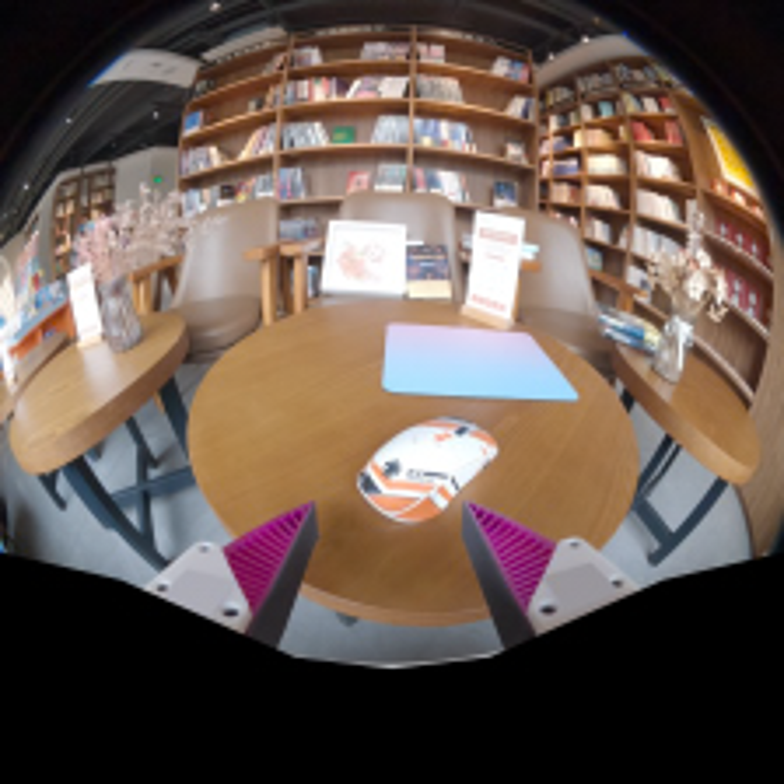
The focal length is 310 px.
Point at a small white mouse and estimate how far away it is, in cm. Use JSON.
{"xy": [418, 470], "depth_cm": 22.6}
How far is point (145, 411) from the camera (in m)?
1.024
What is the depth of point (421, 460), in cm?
23.1
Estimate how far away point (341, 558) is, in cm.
18.1
